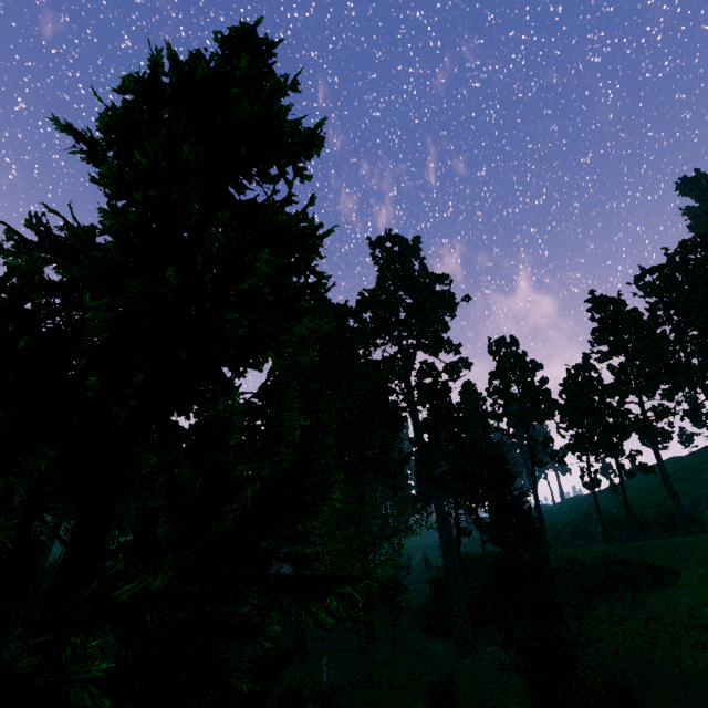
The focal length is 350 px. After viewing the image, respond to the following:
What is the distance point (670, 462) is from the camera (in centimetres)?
7362

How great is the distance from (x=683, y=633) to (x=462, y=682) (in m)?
14.5

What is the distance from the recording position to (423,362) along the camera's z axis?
4603 centimetres

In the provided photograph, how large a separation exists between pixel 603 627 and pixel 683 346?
38.2 meters

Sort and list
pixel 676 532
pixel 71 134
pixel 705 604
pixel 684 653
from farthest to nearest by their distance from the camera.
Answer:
pixel 676 532, pixel 705 604, pixel 684 653, pixel 71 134

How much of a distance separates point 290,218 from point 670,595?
4141cm

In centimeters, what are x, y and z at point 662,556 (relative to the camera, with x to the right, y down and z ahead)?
(2823, 1860, 3244)

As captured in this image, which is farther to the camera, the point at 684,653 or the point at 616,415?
the point at 616,415

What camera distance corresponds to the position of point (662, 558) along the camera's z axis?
1275 inches

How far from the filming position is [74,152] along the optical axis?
5.75 meters

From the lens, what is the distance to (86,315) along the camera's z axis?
2871 millimetres

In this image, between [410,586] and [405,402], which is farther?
[410,586]

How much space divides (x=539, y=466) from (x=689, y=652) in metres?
31.2

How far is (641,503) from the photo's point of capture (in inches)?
2228

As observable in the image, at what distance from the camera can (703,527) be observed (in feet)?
149

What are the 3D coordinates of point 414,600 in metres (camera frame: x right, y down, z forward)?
(10.01, 40.85, 58.75)

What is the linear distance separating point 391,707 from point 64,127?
32791 mm

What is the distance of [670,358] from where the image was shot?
133 ft

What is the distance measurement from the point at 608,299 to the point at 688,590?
3284 centimetres

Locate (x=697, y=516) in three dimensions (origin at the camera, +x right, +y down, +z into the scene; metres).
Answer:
(45.67, 21.55, 47.06)

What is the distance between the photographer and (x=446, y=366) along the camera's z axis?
44.7 metres

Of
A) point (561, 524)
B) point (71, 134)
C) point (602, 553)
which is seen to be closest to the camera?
point (71, 134)

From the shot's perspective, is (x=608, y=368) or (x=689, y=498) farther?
(x=689, y=498)
